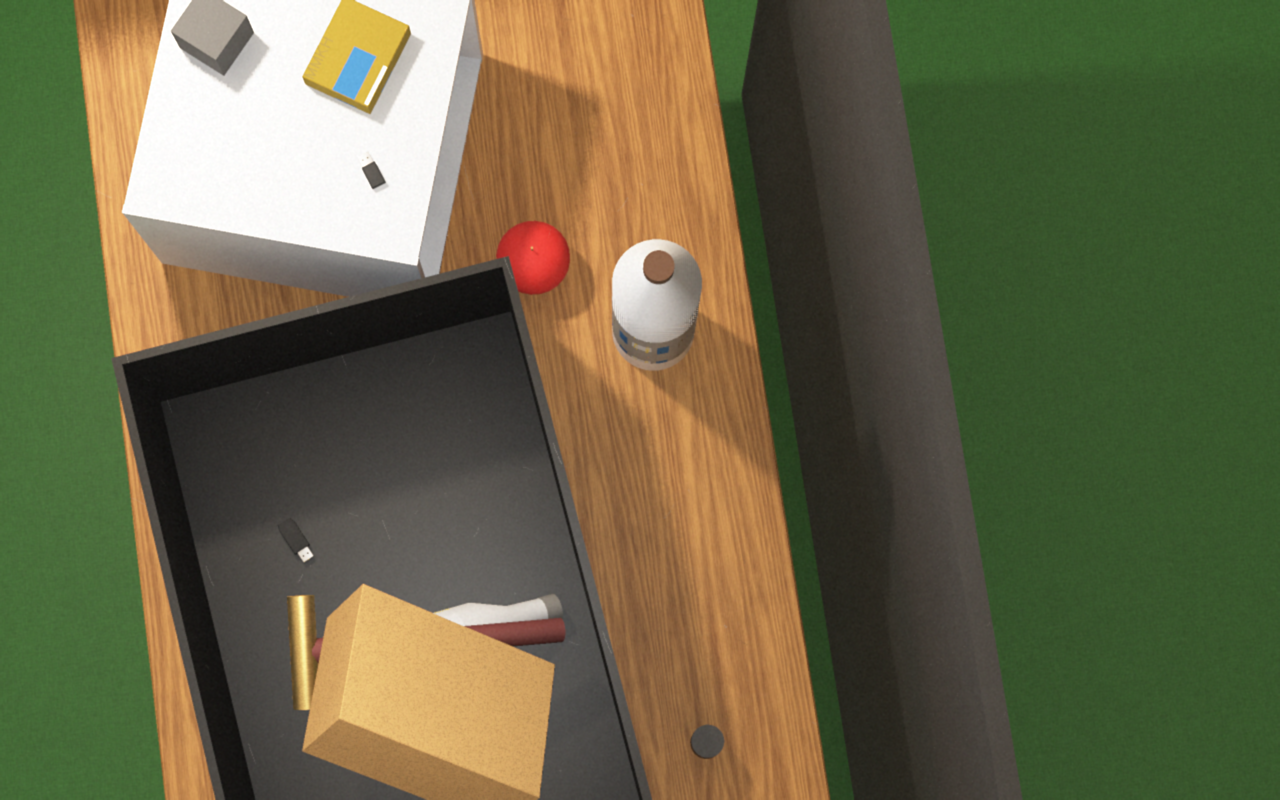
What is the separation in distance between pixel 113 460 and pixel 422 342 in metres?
1.010

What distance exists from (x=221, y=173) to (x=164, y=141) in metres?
0.066

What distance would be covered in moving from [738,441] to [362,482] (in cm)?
39.9

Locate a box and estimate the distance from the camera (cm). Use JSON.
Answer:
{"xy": [428, 703], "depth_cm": 238.2}

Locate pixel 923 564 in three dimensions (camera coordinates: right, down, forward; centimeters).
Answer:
(27.6, 16.0, 247.7)

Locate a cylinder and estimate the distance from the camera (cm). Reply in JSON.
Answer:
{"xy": [707, 741], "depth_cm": 260.4}

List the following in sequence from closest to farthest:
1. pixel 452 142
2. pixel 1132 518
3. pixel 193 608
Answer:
pixel 193 608
pixel 452 142
pixel 1132 518

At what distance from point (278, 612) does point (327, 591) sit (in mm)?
55

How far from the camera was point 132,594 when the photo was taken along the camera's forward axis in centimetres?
354.1

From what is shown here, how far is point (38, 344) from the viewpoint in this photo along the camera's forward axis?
3599 mm

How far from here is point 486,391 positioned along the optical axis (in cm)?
270.3

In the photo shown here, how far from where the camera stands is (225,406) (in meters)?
2.697

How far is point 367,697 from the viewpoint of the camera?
7.697 ft

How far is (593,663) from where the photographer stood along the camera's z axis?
8.712ft

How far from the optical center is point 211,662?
2566 mm

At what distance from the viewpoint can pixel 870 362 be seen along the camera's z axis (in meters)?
2.658

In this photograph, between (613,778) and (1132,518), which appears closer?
(613,778)

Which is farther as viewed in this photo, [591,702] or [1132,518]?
[1132,518]

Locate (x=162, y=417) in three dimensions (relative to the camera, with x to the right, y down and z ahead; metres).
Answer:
(-0.502, 0.018, 2.679)
